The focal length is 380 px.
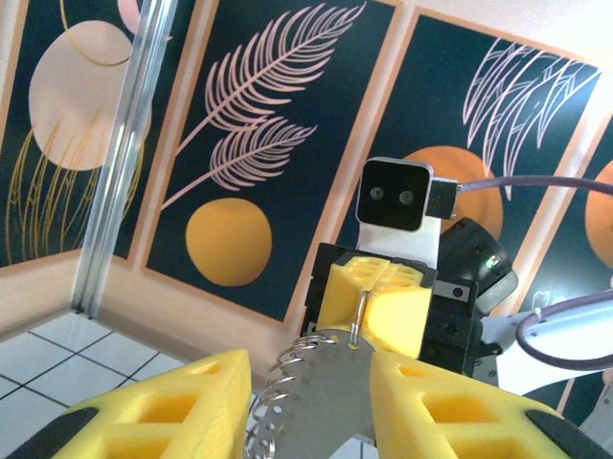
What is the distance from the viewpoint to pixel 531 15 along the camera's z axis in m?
0.610

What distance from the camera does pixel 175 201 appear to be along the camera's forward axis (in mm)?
754

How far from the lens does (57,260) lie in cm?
70.3

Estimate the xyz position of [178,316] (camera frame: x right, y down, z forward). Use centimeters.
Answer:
(-26.2, 17.8, 78.6)

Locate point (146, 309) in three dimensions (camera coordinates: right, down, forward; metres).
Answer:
(-0.335, 0.164, 0.796)

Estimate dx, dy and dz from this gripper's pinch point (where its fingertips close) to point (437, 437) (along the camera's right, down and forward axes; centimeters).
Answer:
(1.9, -0.3, -3.7)

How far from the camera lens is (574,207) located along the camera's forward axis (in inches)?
25.27

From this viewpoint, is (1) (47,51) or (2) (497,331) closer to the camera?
(2) (497,331)

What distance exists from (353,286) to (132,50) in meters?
0.715

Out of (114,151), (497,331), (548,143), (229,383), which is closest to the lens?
(229,383)

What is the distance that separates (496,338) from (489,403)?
0.297 m

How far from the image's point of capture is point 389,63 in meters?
0.653

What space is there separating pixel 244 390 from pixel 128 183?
0.764 m

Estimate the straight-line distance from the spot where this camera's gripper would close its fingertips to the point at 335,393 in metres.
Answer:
0.069

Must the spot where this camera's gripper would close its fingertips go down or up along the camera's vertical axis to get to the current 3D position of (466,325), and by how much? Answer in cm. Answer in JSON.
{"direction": "down", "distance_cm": 2.0}

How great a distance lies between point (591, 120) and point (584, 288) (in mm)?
286

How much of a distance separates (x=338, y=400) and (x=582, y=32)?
0.735 metres

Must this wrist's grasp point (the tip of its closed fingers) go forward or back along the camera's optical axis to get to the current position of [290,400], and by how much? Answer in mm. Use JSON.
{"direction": "forward", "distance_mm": 63}

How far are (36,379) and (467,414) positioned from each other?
2.170 feet

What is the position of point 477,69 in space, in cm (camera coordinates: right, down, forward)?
(29.1, -27.4, 63.3)

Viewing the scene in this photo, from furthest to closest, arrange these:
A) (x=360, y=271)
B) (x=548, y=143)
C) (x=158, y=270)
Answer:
1. (x=158, y=270)
2. (x=548, y=143)
3. (x=360, y=271)

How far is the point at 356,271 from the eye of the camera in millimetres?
190

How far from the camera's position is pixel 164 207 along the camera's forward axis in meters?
0.760

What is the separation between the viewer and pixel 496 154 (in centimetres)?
64.8

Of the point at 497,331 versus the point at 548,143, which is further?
the point at 548,143

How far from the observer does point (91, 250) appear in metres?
0.765

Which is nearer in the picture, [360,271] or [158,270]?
[360,271]
